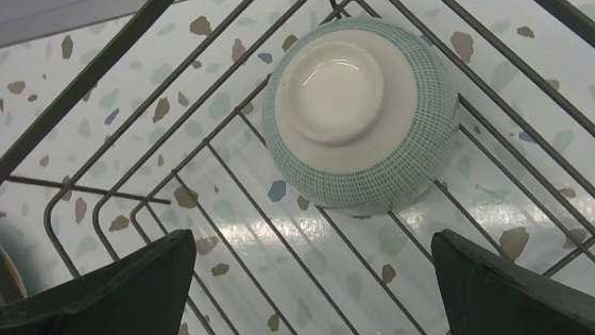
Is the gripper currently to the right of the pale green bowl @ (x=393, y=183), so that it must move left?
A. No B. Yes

A.

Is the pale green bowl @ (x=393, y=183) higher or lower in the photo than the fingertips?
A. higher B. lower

A.

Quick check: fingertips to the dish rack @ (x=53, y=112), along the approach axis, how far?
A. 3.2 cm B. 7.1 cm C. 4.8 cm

B.

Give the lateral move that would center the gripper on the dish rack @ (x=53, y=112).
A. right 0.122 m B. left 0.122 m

B.

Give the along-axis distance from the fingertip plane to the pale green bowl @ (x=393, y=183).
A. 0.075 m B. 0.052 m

B.

